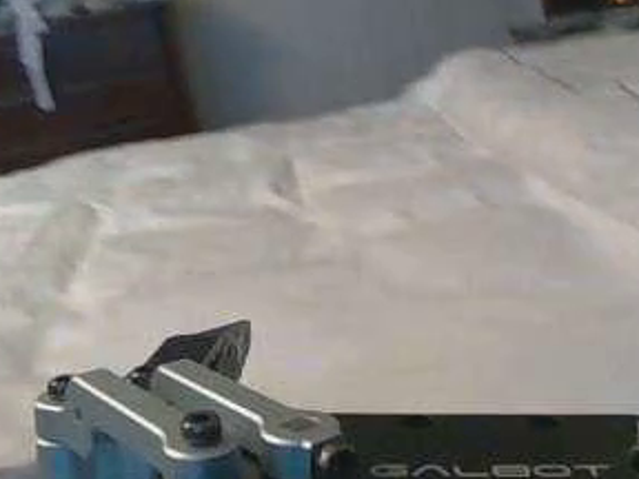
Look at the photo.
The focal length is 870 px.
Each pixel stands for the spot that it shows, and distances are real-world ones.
Prompt: Distance from the point at (94, 120) to the point at (174, 56)? Tell me briefly.
Response: Best guess: 0.36 m.

Prompt: need distance the point at (569, 100) to the point at (54, 147)
Tell me briefly.
Response: roughly 2.46 m

Prompt: How far is the point at (54, 147) from me, looking through this camera? Answer in a sentence.
Response: The depth is 3.19 m.

Prompt: how far away is the point at (174, 56) from the camera in this shot
Tell me briefly.
Response: 3.15 m or so.

Prompt: Depth estimate for the point at (214, 56), please. Tell me briefly.
Response: 3.65 m, roughly.

Prompt: Tell which is farther away: the point at (569, 100) or the point at (229, 3). Tell me briefly.
Response: Looks like the point at (229, 3).

Prompt: Kindly provide the distance between the point at (229, 3) and the point at (384, 293). Answer in a sentence.
Response: The distance is about 3.02 m.

